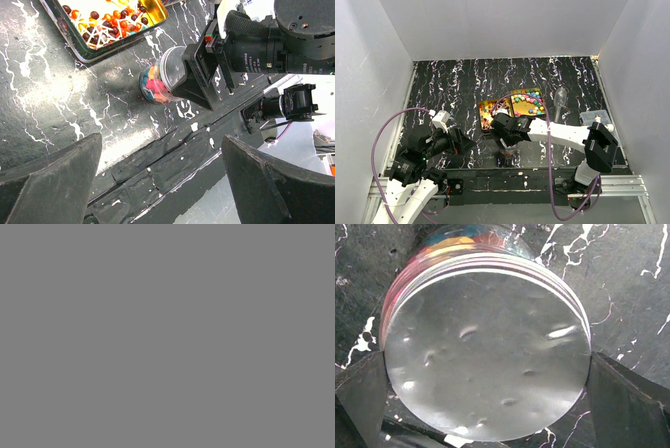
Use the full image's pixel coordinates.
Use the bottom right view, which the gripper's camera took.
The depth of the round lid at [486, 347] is 13.9 cm.
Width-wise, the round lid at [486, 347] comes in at 8.1 cm.
